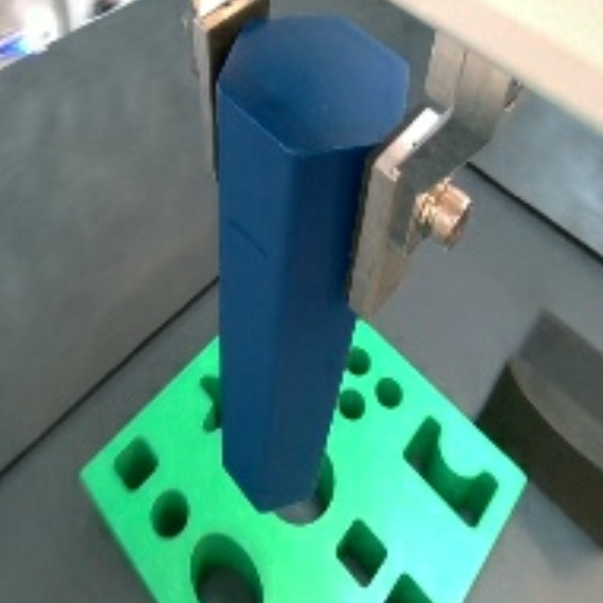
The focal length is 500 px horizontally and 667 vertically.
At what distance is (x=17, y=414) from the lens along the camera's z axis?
0.380 meters

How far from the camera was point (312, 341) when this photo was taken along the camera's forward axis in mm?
163

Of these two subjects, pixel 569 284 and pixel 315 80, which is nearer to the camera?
pixel 315 80

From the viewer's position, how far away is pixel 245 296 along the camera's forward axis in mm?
156

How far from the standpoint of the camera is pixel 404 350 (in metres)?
0.474

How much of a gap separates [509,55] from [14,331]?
1.311 feet

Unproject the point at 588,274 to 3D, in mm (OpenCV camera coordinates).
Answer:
(302, -21, 544)

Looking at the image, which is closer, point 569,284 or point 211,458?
point 211,458

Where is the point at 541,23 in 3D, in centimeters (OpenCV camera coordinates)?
(3.1, -2.7, 6.8)

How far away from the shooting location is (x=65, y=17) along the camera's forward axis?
520mm

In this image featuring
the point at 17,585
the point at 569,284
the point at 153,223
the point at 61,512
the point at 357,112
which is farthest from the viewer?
the point at 569,284

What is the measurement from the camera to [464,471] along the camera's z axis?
0.362m

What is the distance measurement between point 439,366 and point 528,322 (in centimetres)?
10.7

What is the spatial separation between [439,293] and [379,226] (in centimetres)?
40.6

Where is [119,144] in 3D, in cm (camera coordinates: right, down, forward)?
(-16.1, -10.4, 42.8)

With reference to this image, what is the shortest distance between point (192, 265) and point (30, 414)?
0.174 metres

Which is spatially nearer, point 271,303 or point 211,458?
point 271,303

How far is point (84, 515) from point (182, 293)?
6.85 inches

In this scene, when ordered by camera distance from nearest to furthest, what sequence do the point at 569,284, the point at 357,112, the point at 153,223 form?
the point at 357,112, the point at 153,223, the point at 569,284

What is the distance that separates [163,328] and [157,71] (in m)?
0.179

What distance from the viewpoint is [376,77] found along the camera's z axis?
137 millimetres

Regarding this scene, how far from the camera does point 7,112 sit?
0.367 meters

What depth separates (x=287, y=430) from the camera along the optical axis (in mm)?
191
